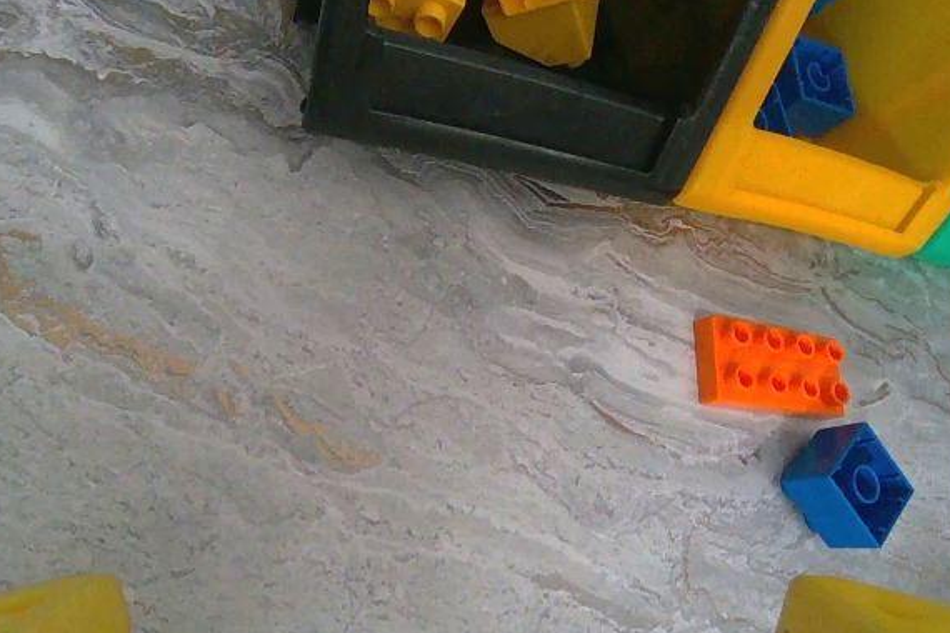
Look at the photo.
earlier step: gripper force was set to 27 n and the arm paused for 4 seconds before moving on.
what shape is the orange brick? it's a rectangular block with round studs on top.
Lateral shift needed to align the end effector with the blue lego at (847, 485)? right: 13.7 centimeters
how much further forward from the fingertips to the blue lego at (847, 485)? 11.7 centimeters
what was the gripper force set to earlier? 27 n
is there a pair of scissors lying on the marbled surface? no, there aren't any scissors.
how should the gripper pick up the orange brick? close the fingers gently on its long sides, then lift it straight up.
